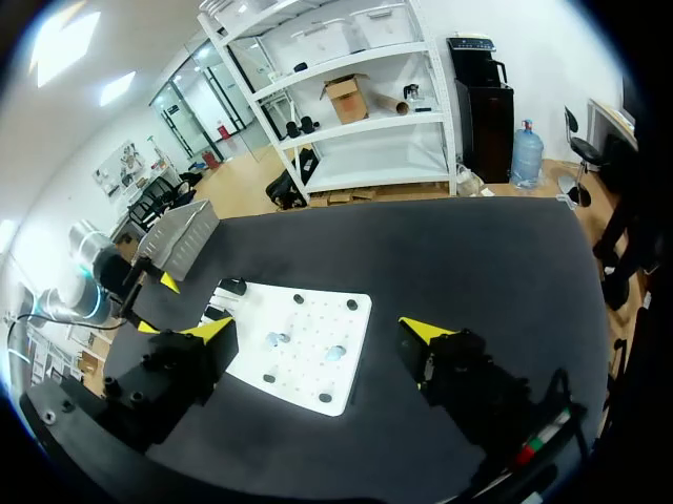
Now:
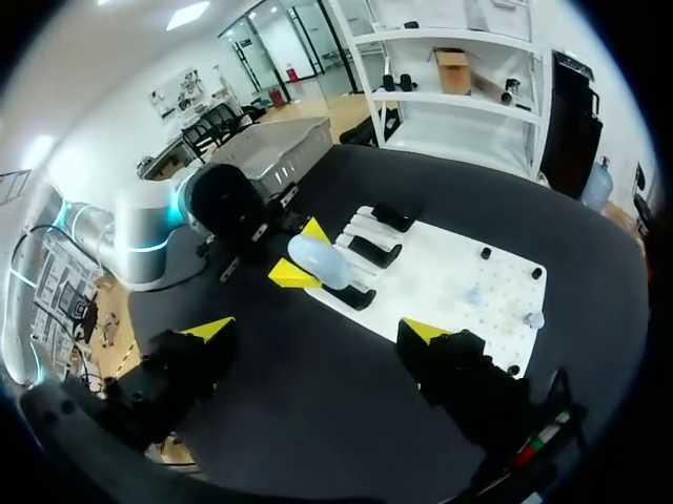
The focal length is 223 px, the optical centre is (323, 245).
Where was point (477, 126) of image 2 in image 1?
[391, 142]
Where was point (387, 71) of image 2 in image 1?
[292, 116]
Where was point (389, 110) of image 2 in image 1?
[306, 152]
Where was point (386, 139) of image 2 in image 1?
[305, 182]
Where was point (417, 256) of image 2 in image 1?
[250, 314]
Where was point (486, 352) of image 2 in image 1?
[299, 384]
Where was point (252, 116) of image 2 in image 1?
[191, 182]
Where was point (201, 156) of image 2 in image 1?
[149, 232]
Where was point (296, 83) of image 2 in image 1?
[227, 140]
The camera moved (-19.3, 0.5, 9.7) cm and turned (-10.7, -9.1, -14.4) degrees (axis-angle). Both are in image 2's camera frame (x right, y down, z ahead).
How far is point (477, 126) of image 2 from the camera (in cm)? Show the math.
Same point in image 1: (391, 142)
Lens distortion: too large to triangulate
Depth by eye ≈ 127.7 cm
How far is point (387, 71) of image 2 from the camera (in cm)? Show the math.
Same point in image 1: (292, 116)
Lens distortion: too large to triangulate
Depth by eye ≈ 126.2 cm
